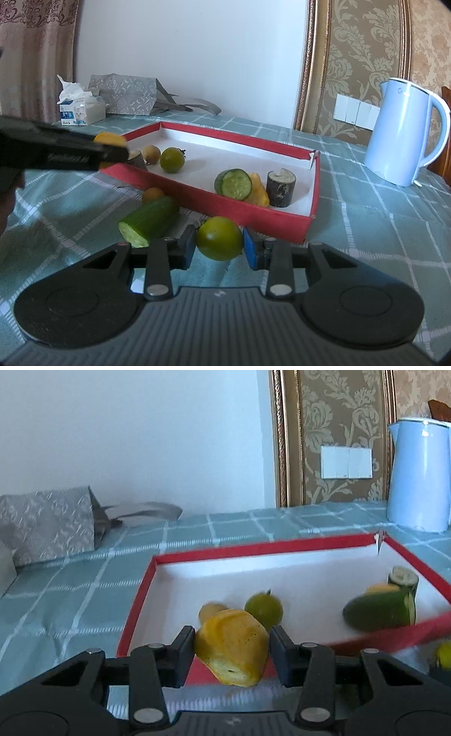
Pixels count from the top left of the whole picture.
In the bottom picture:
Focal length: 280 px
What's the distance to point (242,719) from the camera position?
From where the picture was taken, point (242,719) is about 2.3 inches away.
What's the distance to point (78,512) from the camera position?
From where the picture was taken, point (78,512) is about 18.1 inches away.
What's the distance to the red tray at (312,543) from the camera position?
From where the picture was taken, the red tray at (312,543) is about 14.4 inches away.
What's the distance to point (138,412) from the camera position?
From where the picture was taken, point (138,412) is about 26.5 inches away.
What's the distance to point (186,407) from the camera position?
From where the picture was taken, point (186,407) is about 27.2 inches away.
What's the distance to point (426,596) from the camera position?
From where the picture was taken, point (426,596) is about 10.3 inches away.
